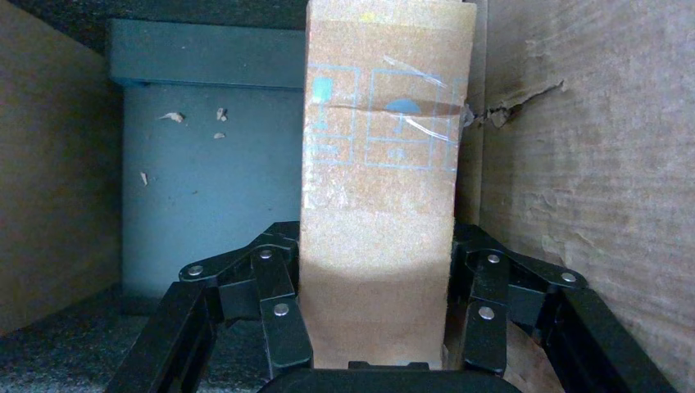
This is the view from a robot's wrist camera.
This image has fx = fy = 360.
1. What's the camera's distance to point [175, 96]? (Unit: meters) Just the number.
0.249
